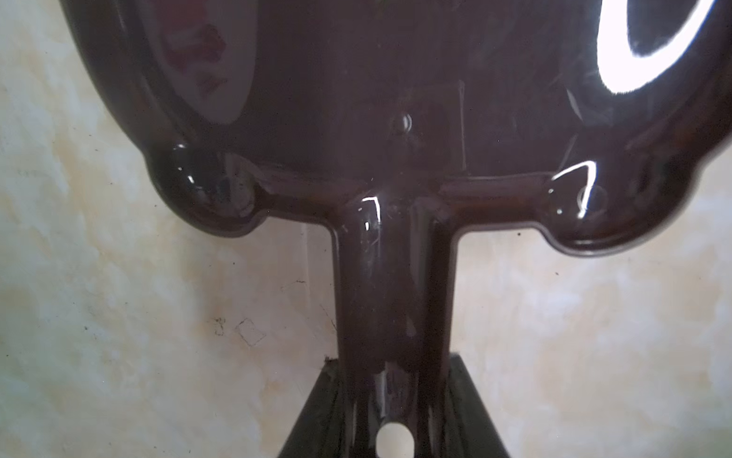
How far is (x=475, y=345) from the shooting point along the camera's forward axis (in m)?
0.136

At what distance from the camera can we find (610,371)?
130 millimetres

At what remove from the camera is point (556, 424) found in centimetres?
14.7

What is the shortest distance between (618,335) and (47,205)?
0.243 m

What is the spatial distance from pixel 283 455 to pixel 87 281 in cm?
15.3

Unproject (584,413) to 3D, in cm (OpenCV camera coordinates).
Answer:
(9.9, 7.7, 14.2)

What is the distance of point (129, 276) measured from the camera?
15.4cm

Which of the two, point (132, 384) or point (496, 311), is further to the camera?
point (132, 384)

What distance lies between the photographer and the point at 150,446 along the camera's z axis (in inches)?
8.21

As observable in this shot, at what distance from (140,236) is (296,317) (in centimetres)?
7.4

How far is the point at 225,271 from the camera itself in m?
0.143

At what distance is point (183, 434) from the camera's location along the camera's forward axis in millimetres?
198

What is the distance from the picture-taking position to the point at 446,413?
0.070m

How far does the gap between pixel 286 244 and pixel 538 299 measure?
4.03 inches

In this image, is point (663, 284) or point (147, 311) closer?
point (663, 284)

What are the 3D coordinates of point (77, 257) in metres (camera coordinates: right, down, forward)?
(-0.131, 0.011, 0.154)

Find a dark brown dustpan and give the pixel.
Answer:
(394, 52)

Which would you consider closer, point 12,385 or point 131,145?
point 131,145
